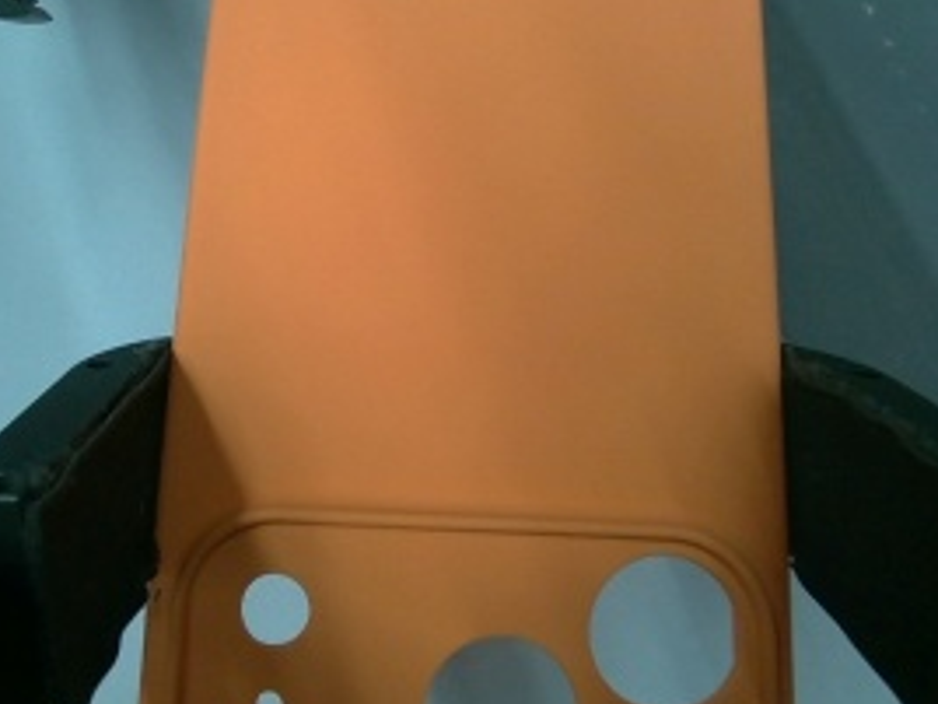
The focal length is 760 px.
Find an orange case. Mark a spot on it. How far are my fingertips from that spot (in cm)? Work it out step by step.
Where the fingertips would meet: at (450, 369), depth ≈ 11.2 cm
Orange case: at (477, 387), depth ≈ 8.1 cm
Ahead = object depth - fingertip depth = 8.1 - 11.2 = -3.1 cm
Right of the fingertips ≈ 0.0 cm
Down from the fingertips ≈ 0.0 cm
Straight-line distance = √(ahead² + right² + down²) = √((-3.1)² + 0.0² + 0.0²) = 3.1 cm
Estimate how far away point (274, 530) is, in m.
0.08
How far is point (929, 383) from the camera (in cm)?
16.7
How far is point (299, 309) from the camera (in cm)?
8.3
